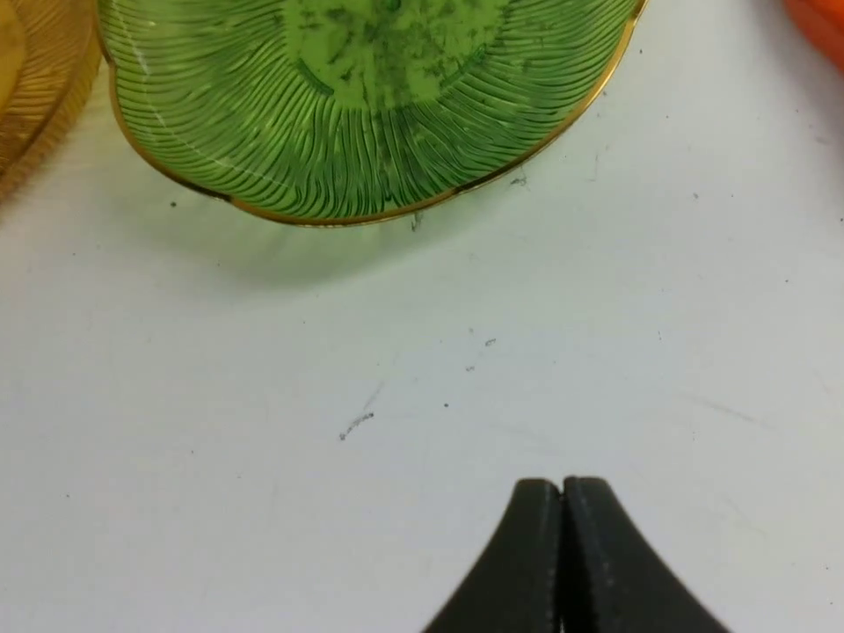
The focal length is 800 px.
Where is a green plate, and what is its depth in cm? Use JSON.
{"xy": [331, 111], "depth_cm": 35.8}
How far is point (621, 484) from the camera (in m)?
0.30
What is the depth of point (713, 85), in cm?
33.1
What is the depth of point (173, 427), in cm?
33.7
